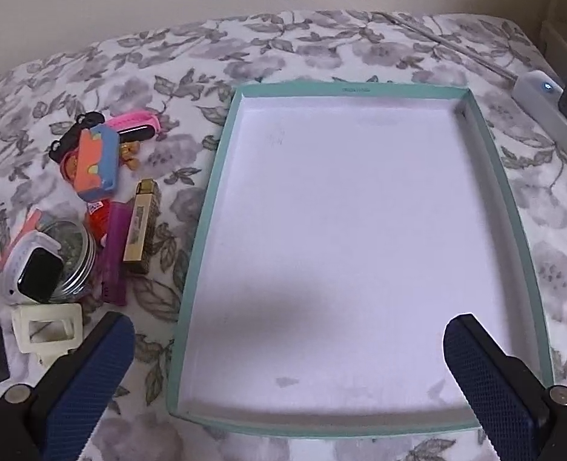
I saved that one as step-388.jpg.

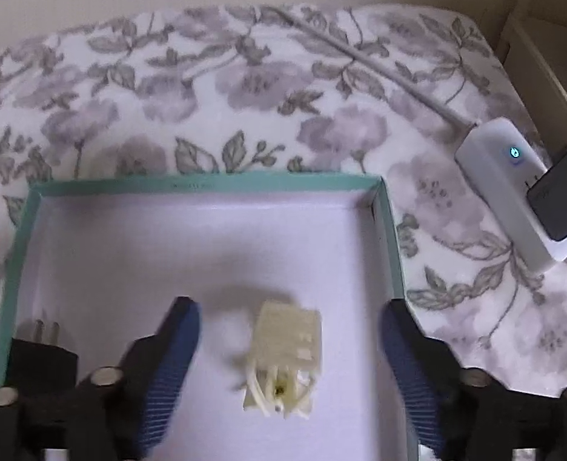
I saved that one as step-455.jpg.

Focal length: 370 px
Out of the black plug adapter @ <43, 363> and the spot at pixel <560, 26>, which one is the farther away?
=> The spot at pixel <560, 26>
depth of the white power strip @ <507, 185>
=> 8.7 inches
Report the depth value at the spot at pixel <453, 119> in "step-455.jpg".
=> 10.7 inches
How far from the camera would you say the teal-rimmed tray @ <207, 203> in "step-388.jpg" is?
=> 10.5 inches
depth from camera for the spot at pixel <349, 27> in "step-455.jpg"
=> 12.7 inches
